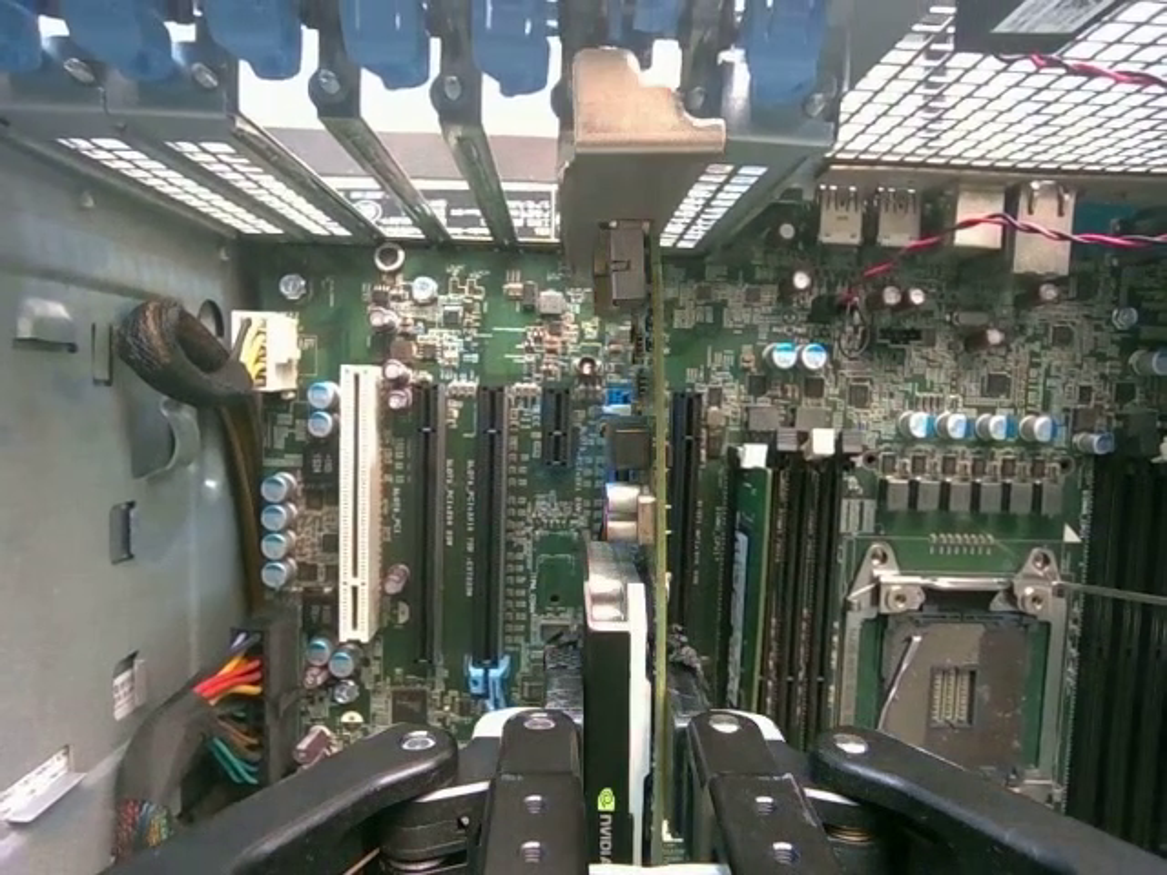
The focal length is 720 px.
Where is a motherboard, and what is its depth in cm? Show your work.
Pixel: (885, 442)
Edges: (264, 447), (1087, 516)
Size in the image = √((1087 − 264)² + (516 − 447)²) = 826 px
Actual size ≈ 27.3 cm
Distance = focal length × actual size ÷ size in the image = 720 × 27.3 ÷ 826 = 23.8 cm
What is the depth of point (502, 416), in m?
0.22
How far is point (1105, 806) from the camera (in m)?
0.24
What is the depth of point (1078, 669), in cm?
24.3
